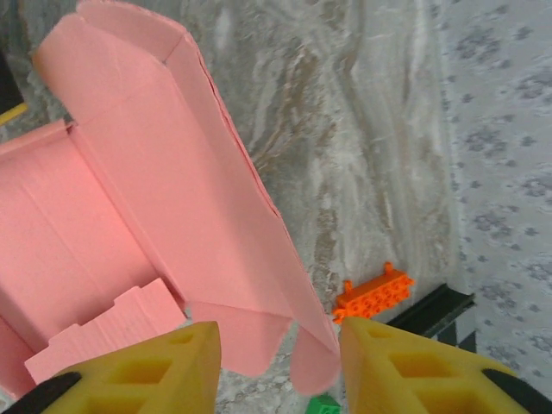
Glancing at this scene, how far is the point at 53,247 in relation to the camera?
23.6 centimetres

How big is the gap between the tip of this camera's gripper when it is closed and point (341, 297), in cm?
29.8

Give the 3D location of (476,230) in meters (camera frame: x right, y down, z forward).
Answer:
(0.286, 0.033, 0.480)

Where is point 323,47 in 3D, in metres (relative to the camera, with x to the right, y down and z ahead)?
(0.045, -0.155, 0.326)

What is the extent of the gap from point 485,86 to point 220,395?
17.77 inches

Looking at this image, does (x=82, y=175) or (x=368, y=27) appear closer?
(x=82, y=175)

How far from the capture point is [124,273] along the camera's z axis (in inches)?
10.34

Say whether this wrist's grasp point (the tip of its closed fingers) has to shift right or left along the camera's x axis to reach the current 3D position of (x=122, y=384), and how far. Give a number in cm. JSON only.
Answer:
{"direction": "left", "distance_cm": 3.0}

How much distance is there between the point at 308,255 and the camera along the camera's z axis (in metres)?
0.353

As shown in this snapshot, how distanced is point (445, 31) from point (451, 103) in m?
0.089

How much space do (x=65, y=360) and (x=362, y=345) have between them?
0.230 m

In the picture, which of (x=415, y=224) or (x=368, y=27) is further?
(x=415, y=224)

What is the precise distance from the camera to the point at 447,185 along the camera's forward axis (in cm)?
45.1

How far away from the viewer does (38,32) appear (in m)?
0.218

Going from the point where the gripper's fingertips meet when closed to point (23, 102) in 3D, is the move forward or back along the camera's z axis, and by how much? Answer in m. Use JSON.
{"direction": "forward", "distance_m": 0.064}

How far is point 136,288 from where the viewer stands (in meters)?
0.245

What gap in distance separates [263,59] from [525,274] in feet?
1.421

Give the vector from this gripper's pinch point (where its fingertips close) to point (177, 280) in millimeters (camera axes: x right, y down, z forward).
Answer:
(-75, 19, 154)

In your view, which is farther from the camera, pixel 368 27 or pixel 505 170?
pixel 505 170

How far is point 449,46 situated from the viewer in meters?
0.414

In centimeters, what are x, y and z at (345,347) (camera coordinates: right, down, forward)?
(1.8, 3.7, 8.9)

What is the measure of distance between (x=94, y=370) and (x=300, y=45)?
0.314 meters

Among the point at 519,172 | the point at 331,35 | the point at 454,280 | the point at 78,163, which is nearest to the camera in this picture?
the point at 78,163

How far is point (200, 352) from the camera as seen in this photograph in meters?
0.074

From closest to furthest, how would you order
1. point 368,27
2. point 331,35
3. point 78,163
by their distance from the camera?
point 78,163, point 331,35, point 368,27

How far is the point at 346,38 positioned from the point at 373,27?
41 millimetres

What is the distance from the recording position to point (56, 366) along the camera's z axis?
0.220m
